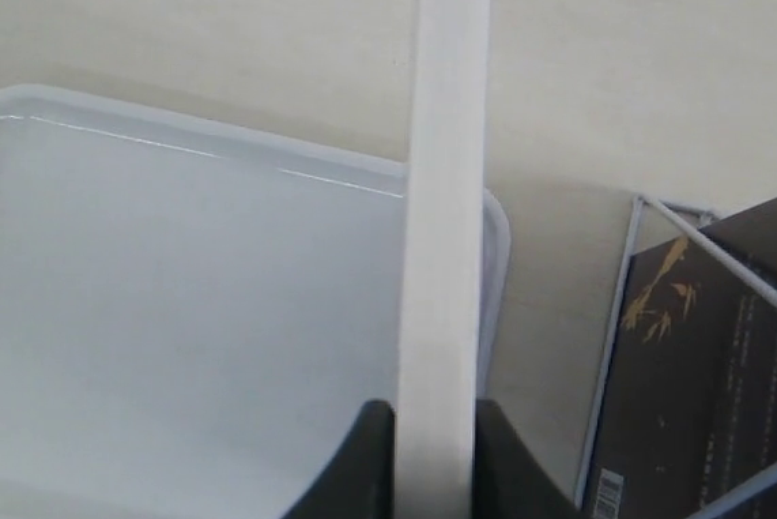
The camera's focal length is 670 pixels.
**i need the depth for the book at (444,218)
(A) 96mm (B) 172mm (C) 53mm (D) 30mm**
(A)

**the tray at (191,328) less than 500mm from the end effector fingertips
(A) Yes (B) No**
(A)

**State the up/down offset of the book from the gripper's pointing line in the tool frame.
(A) up by 46mm (B) down by 46mm**
(A)

**How far must I translate sideways so my jaws align with the book?**
right by 2mm

